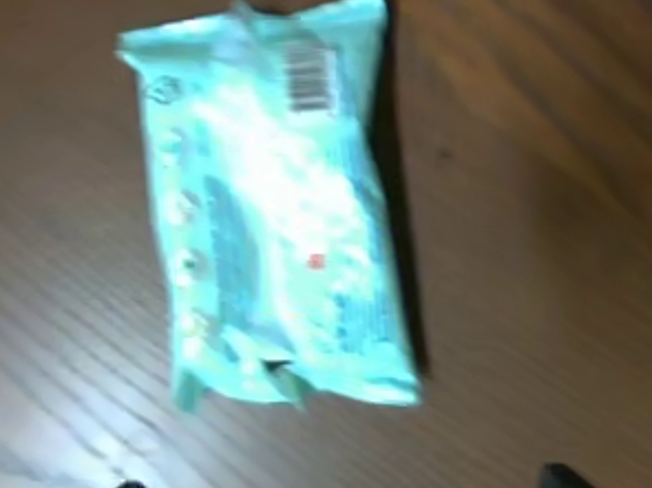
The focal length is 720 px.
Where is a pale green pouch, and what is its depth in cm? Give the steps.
Pixel: (255, 78)
Edges: (250, 10), (282, 400)
Span in the image = √((282 − 250)² + (400 − 10)²) = 391 px
Actual span ≈ 12.7 cm
Depth = focal length × actual span ÷ span in the image = 720 × 12.7 ÷ 391 = 23.4 cm
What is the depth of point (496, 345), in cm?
24.6
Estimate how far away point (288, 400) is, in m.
0.239
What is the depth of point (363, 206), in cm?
22.2
